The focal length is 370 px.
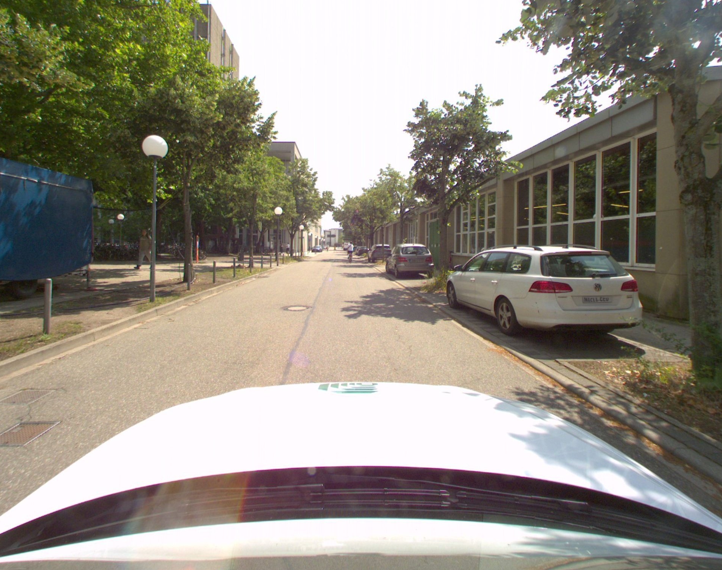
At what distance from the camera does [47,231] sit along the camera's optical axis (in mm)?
8140

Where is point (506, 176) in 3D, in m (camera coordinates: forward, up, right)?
(14.22, 4.19, 5.69)

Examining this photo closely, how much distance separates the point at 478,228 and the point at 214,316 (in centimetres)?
1480

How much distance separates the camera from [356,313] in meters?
8.14

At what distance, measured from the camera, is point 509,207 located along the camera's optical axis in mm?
14710

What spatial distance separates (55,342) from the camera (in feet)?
16.7

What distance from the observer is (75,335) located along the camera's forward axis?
5487 mm

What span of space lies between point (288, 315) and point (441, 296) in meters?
4.95

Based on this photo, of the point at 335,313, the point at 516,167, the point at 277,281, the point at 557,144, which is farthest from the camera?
the point at 277,281

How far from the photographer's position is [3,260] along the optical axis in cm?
712

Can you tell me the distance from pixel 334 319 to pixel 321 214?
136ft

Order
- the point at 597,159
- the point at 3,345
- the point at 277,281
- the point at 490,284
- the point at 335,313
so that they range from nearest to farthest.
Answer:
the point at 3,345, the point at 490,284, the point at 335,313, the point at 597,159, the point at 277,281

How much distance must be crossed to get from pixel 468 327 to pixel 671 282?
424 cm

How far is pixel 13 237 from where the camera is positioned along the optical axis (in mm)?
7306

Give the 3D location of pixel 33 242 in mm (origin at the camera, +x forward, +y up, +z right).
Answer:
(7849, 936, -7382)

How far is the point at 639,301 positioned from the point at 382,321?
4107 mm

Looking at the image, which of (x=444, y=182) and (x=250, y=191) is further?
(x=250, y=191)

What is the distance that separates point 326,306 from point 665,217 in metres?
7.27

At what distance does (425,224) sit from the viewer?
29777mm

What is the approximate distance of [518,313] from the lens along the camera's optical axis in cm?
594

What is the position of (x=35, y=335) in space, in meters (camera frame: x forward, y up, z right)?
(5.27, -0.72, -4.78)

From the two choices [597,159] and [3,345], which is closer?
[3,345]

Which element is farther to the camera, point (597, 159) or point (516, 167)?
point (516, 167)
